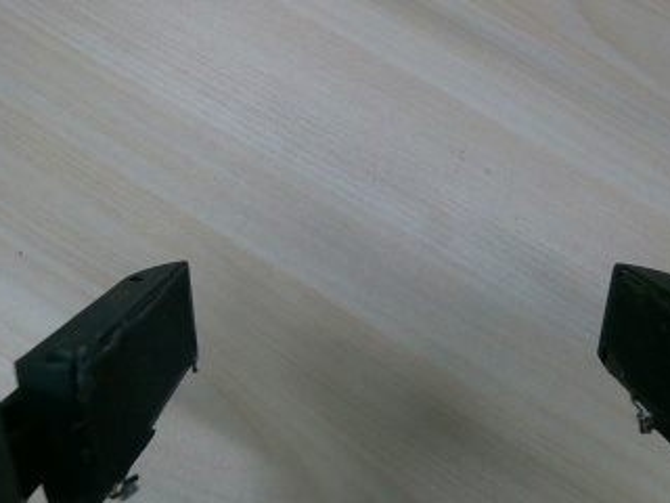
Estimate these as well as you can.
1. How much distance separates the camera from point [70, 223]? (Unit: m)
0.143 meters
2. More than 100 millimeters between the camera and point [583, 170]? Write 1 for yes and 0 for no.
1
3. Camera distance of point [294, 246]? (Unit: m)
0.142 meters
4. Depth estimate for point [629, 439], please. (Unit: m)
0.128 meters
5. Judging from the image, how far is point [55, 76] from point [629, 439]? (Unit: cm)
21.4 centimeters
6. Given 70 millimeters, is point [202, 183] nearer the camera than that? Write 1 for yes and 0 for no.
0
